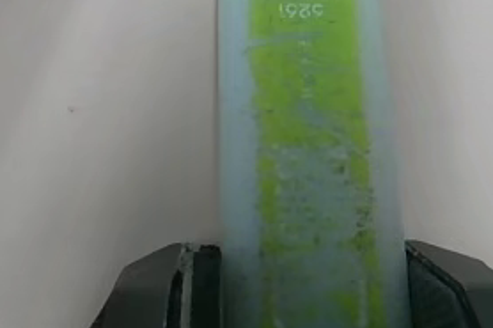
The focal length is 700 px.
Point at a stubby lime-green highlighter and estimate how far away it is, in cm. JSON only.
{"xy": [305, 215], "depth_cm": 8.8}
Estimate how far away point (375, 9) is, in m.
0.10
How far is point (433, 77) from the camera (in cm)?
11.6
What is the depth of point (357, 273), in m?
0.09
